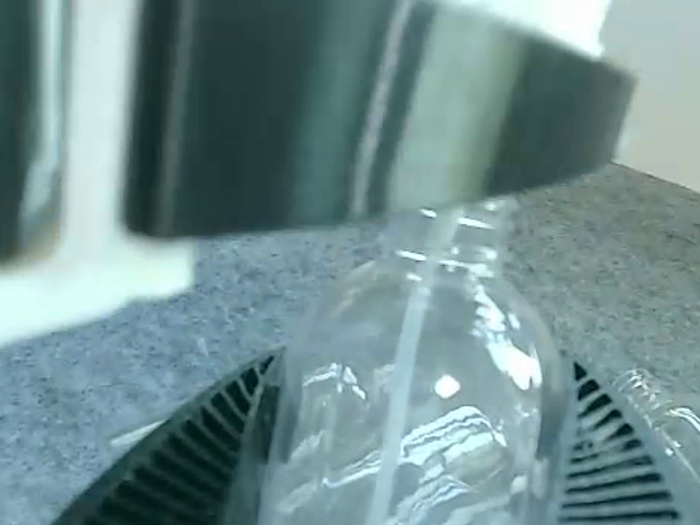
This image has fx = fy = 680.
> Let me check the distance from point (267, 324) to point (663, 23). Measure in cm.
~31.0cm.
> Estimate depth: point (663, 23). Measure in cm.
~41.6cm.
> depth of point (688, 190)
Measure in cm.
~44.1cm.
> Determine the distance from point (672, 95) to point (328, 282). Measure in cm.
~26.1cm.
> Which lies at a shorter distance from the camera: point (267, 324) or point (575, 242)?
Point (267, 324).
